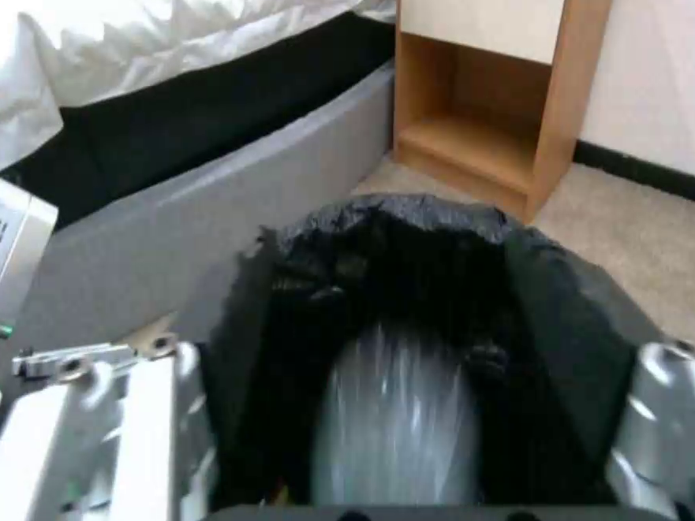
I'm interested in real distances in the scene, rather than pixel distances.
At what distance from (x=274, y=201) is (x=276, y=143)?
0.294 ft

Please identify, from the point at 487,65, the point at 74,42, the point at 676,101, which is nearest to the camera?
the point at 74,42

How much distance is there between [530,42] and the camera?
740 mm

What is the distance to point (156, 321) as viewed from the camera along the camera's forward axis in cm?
72.8

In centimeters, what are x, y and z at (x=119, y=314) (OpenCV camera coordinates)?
(-40.1, 7.1, 68.6)

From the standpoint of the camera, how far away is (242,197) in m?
0.753

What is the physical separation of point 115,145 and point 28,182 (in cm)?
11.9

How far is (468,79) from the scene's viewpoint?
116.0 centimetres

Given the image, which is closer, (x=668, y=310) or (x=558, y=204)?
(x=668, y=310)

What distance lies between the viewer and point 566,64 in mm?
768

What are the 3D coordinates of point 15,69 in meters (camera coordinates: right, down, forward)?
(-0.414, -0.179, 0.489)

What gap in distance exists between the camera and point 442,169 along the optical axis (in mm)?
995

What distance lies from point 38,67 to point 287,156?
1.320 ft

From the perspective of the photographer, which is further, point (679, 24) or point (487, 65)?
point (487, 65)

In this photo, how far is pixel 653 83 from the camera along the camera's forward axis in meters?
0.874

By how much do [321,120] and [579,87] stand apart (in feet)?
1.986

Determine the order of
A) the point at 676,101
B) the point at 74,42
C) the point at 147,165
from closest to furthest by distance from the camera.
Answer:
1. the point at 74,42
2. the point at 147,165
3. the point at 676,101

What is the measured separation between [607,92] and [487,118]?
0.967 feet

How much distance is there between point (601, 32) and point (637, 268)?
43.6 centimetres

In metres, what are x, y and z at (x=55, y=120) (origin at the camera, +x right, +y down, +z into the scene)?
(-0.408, -0.147, 0.546)

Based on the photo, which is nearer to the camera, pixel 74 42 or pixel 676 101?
pixel 74 42

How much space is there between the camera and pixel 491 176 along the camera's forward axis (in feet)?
2.948

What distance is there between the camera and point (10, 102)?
1.633ft
